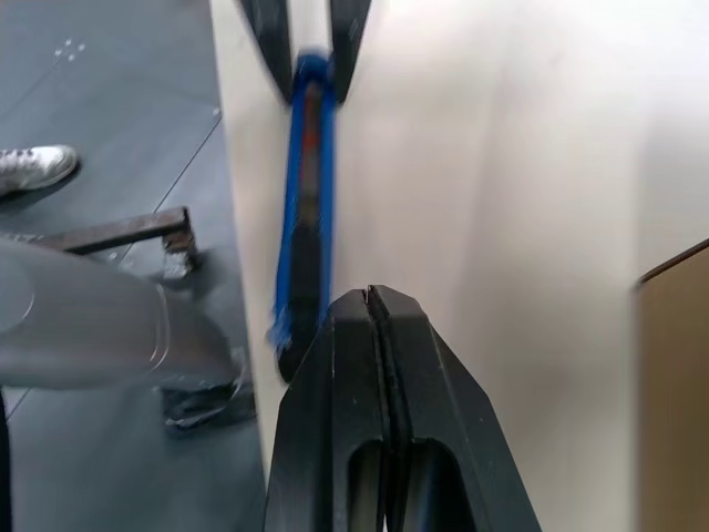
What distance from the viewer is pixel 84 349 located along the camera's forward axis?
0.292m

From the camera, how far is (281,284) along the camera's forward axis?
111mm

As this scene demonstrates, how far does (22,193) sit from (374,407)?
1128 millimetres

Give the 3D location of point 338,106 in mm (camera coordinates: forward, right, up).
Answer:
(155, -2, 56)

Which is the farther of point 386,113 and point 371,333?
point 386,113

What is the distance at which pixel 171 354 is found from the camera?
0.376m

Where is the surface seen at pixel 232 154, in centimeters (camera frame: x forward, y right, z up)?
(14.8, -3.7, 3.7)

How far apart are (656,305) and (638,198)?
3.9 cm

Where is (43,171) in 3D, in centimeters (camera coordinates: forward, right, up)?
(90.0, -61.5, 19.2)

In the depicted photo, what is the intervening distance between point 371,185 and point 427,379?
0.091 metres

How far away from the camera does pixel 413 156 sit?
0.491 ft

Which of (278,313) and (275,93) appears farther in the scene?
(275,93)

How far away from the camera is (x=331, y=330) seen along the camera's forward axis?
74 millimetres

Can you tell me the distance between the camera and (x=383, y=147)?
0.151 m

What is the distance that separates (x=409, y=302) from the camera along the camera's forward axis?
0.279 ft

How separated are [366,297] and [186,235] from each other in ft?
2.617

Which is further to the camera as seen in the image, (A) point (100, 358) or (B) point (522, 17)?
(A) point (100, 358)

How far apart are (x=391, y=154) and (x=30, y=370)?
0.853ft

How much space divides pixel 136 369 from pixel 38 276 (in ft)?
0.358

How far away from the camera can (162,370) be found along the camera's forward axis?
374 millimetres

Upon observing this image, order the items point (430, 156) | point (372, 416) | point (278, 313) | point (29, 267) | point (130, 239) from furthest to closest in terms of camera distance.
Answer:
point (130, 239)
point (29, 267)
point (430, 156)
point (278, 313)
point (372, 416)

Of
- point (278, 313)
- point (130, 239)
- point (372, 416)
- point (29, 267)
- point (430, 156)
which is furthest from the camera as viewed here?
point (130, 239)

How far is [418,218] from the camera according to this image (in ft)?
0.461
